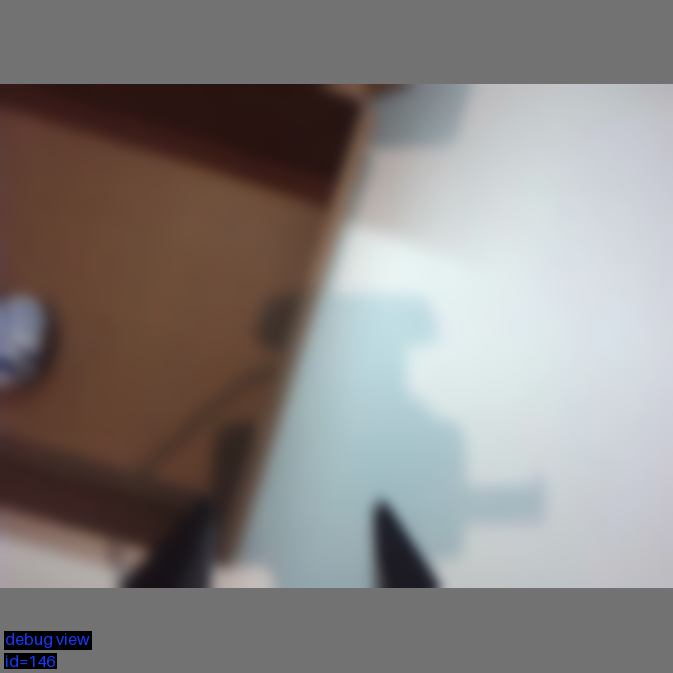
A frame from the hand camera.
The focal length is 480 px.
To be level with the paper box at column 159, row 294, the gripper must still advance 14.7 cm.
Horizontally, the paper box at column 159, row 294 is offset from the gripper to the left.
